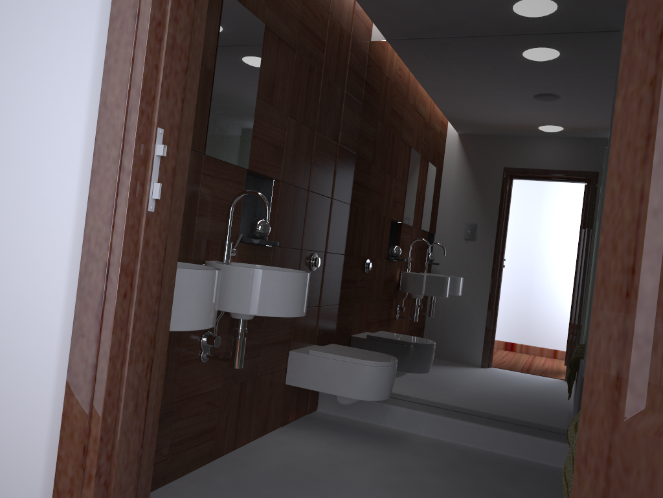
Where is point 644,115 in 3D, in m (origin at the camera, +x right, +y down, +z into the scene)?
(0.31, -0.13, 0.57)

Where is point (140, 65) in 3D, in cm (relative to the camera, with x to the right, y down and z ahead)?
(-30, -29, 91)

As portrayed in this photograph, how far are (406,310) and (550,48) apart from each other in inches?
66.8

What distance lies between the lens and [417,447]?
118 inches

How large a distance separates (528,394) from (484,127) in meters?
1.53

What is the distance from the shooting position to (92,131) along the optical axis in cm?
100

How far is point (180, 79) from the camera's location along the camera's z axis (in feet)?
3.19

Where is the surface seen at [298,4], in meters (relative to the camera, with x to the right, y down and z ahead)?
(-0.16, -1.17, 2.75)

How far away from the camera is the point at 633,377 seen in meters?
0.55

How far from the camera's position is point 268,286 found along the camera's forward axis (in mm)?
2059

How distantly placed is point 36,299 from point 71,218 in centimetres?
16

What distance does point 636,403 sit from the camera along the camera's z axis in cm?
54

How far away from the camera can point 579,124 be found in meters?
3.14

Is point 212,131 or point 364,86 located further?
point 364,86

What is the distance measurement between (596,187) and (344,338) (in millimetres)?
1690

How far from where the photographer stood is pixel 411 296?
3451 mm

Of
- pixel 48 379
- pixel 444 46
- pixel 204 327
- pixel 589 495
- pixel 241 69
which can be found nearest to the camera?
pixel 589 495

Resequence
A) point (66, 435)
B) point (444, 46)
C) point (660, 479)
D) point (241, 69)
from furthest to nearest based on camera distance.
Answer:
1. point (444, 46)
2. point (241, 69)
3. point (66, 435)
4. point (660, 479)

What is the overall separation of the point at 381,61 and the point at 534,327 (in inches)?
72.6

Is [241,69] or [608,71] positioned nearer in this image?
[241,69]

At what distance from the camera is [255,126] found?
2518mm

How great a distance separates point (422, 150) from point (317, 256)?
0.93 metres

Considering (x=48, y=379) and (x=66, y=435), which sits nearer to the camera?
(x=66, y=435)
